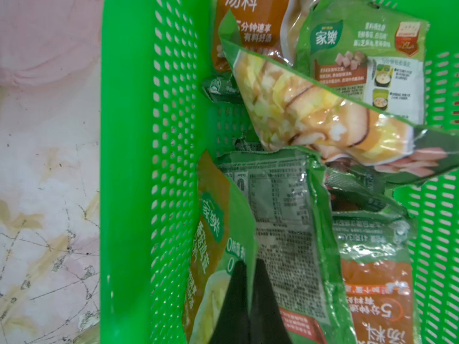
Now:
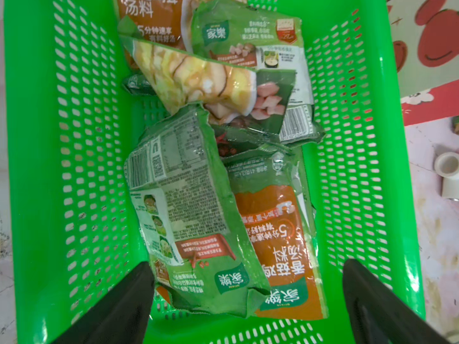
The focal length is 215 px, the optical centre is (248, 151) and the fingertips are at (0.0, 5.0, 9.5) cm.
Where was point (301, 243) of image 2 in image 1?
[408, 330]
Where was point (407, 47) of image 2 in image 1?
out of view
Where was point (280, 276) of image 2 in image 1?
out of view
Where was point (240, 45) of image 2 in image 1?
[350, 53]
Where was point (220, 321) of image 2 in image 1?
out of view
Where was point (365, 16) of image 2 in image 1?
out of view
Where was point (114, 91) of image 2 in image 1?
[194, 95]
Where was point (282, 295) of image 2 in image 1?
out of view
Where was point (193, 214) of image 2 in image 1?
[281, 281]
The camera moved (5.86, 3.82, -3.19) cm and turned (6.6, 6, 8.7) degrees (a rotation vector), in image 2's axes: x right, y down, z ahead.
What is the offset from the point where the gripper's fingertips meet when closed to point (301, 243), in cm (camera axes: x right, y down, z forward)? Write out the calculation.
In image 1: (408, 330)
Lens distortion: small
Without the rotation = (408, 330) rotated by (-6.6, -6, -8.7) degrees = (416, 333)
Disparity in x = 416 - 301 = 115 px
Pixels from centre = 416 - 248 = 168 px
Depth = (focal length * move right - pixels from centre * move ahead) / disparity = (215 * 5.86 - 168 * (-3.19)) / 115 = (1259.9 - (-535.92)) / 115 = 1795.82 / 115 = 15.6 cm
Right of the camera ≈ 3.9 cm
Down from the camera ≈ 6.3 cm
Offset = (right, down, depth) - fingertips = (3.9, 6.3, 15.6) - (0.0, 5.0, 9.5) = (3.9, 1.3, 6.1) cm
If I closed now, would that point be between the fingertips? no
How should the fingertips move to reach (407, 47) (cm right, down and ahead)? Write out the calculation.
In image 1: out of view, so can't triangulate
Depth by eye ≈ 19.6 cm
Right of the camera ≈ 14.6 cm
Down from the camera ≈ -8.8 cm
Offset = (right, down, depth) - fingertips = (14.6, -8.8, 19.6) - (0.0, 5.0, 9.5) = (14.6, -13.8, 10.1) cm
If I closed now, would that point be between the fingertips? no
